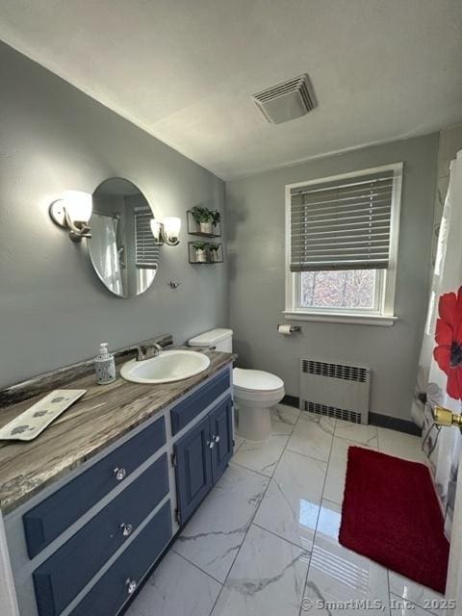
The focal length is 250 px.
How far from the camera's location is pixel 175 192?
183cm

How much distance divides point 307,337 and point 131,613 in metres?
1.91

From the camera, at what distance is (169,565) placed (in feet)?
3.70

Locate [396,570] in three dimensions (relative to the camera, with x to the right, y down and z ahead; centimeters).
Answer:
(73, 116, 110)

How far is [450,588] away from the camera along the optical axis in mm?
614

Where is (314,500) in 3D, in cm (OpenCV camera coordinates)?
(48, 111, 143)

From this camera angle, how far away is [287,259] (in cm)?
223

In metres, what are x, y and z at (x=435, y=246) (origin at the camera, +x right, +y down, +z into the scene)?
(1.40, -0.42, 1.70)

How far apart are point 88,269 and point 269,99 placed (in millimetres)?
1320

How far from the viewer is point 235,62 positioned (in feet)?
3.66

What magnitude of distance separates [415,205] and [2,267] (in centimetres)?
241

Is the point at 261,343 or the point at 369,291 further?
the point at 261,343

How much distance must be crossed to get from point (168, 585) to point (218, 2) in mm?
2280

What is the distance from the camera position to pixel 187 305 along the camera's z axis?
6.56ft

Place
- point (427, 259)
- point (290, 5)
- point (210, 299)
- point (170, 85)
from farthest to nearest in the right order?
point (210, 299) → point (427, 259) → point (170, 85) → point (290, 5)

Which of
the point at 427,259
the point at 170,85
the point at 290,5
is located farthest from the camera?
the point at 427,259

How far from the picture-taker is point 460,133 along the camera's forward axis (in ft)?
5.14

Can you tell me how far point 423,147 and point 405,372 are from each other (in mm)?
1596

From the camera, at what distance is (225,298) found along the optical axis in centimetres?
251

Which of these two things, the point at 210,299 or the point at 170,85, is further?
the point at 210,299

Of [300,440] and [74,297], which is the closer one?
[74,297]

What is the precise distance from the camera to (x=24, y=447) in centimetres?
77

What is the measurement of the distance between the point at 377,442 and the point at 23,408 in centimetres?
223
